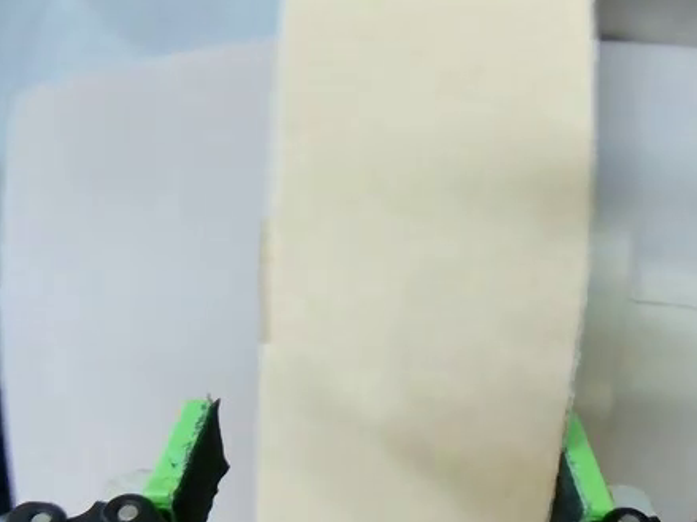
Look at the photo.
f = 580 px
So how far away from us is point (34, 319) in this picture?
446 millimeters
Tell me how far into the scene point (448, 341) sits, measured from the camera.
147 millimeters
what is the distance from camera to point (127, 38) minus the distance to point (554, 399)
1412 millimeters
How far would I have to move to get from point (34, 319) to point (127, 38) in a straight line?
1353 millimeters
which one is more distant point (542, 99) or point (318, 326)
Point (318, 326)
